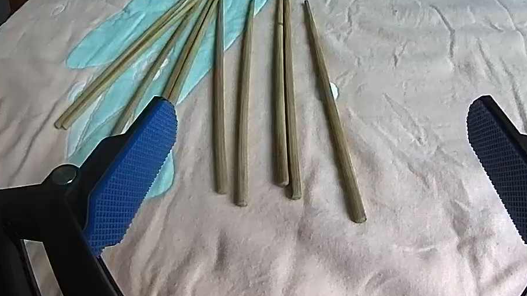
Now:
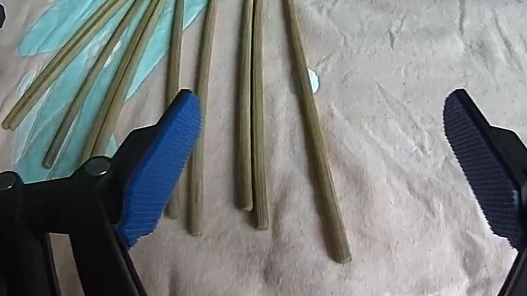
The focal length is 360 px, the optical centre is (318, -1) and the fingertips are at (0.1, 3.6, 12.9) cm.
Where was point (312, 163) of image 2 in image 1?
[335, 151]
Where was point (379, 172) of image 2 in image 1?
[386, 156]
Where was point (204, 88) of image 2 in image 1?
[245, 96]
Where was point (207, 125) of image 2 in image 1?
[249, 124]
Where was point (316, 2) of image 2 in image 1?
[334, 32]
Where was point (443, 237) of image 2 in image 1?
[436, 204]
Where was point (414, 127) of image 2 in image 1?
[413, 125]
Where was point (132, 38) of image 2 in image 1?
[178, 56]
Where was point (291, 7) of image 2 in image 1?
[314, 35]
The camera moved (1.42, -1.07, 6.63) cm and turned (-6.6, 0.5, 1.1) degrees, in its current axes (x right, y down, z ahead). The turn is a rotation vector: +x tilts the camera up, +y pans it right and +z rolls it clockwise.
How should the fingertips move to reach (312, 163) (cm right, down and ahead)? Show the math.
Same point in image 1: (335, 151)
Lens distortion: significant, but it mostly cancels in the depth
Corrected for the turn = (335, 151) rotated by (6.6, -0.5, -1.1) degrees = (334, 104)
Shift in y = 104 − 163 = -59 px
Pixels from centre = 104 − (-1) = 105 px
Depth = (focal length × move down − pixels from centre × move ahead) ÷ shift = (360 × (-1.07) − 105 × 6.63) ÷ (-59) = (-385.2 − 696.15) ÷ (-59) = -1081.35 ÷ (-59) = 18.3 cm
Right of the camera ≈ -0.3 cm
Down from the camera ≈ 9.0 cm
Offset = (right, down, depth) − fingertips = (-0.3, 9.0, 18.3) − (0.1, 3.6, 12.9) = (-0.4, 5.4, 5.4) cm
Would closing now pinch that exact spot? no
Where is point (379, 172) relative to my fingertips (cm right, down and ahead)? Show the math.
Same point in image 1: (386, 156)
Lens distortion: significant, but it mostly cancels in the depth
Corrected for the turn = (386, 156) rotated by (6.6, -0.5, -1.1) degrees = (382, 107)
Shift in y = 107 − 172 = -65 px
Pixels from centre = 107 − (-1) = 108 px
Depth = (focal length × move down − pixels from centre × move ahead) ÷ shift = (360 × (-1.07) − 108 × 6.63) ÷ (-65) = (-385.2 − 716.04) ÷ (-65) = -1101.24 ÷ (-65) = 16.9 cm
Right of the camera ≈ 3.1 cm
Down from the camera ≈ 9.0 cm
Offset = (right, down, depth) − fingertips = (3.1, 9.0, 16.9) − (0.1, 3.6, 12.9) = (3.0, 5.4, 4.0) cm
Would closing now pinch that exact spot? no
